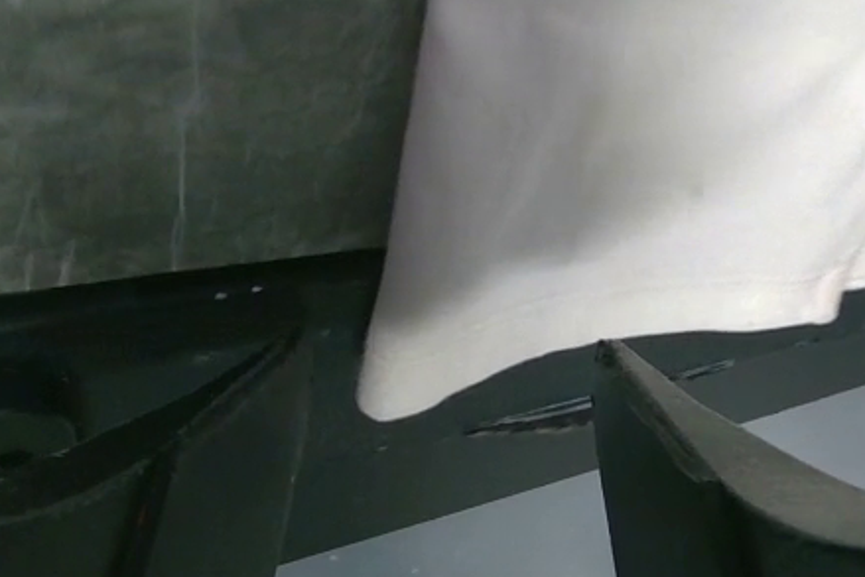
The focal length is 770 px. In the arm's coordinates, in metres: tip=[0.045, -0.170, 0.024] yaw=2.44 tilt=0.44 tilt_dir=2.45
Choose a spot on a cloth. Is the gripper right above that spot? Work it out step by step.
Cloth: at (769, 40)
Going straight down, the gripper lands at: (421, 298)
Gap right in the image ≈ 0.078 m
Gap up in the image ≈ 0.038 m
Image right, in the arm's axes = (cos(yaw), sin(yaw)) = (cos(2.44), sin(2.44)) = (-0.764, 0.645)
Image up, in the arm's axes = (-sin(yaw), cos(yaw)) = (-0.645, -0.764)
Move = gap right · image right + gap up · image up = 0.078 · (-0.764, 0.645) + 0.038 · (-0.645, -0.764) = (-0.084, 0.021) m
Goal = tip + move = (0.045, -0.170) + (-0.084, 0.021) = (-0.039, -0.149) m
Length of the move = √((-0.084)² + 0.021²) = 0.087 m
Lined up (within 0.02 m)? 0.087 ≥ 0.02, so no
